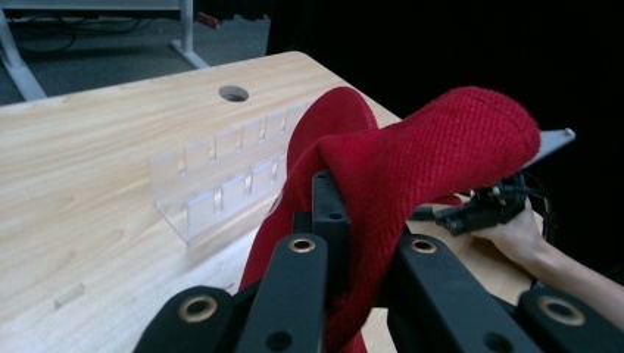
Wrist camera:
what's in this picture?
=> A black gripper is holding a piece of red fabric over a light wood table with a clear slotted rack on it.
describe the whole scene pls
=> A light wood-grain table with a round hole in its top has a clear plastic slotted rack on it, and black gripper jaws hold up a red fabric item in the foreground. On the right, a person's arm reaches in with a hand at a black device. Behind the table there's a dark backdrop, grey floor and the metal legs of another table.
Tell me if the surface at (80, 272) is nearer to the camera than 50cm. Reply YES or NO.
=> YES
